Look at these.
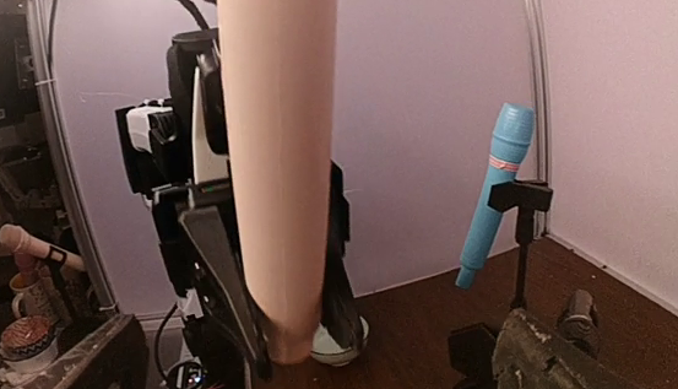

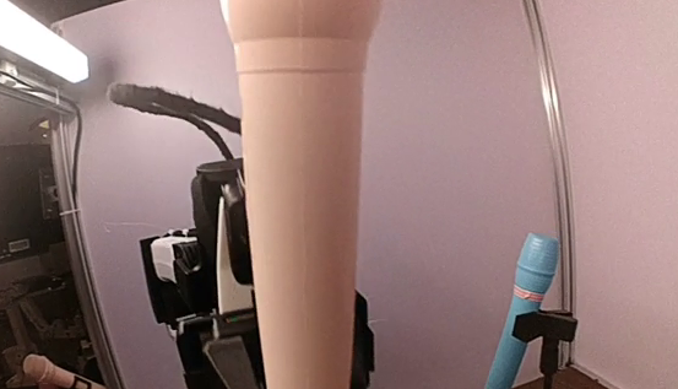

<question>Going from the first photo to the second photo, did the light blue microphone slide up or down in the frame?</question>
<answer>Down.</answer>
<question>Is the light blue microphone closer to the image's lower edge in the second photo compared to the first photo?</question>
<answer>Yes.</answer>
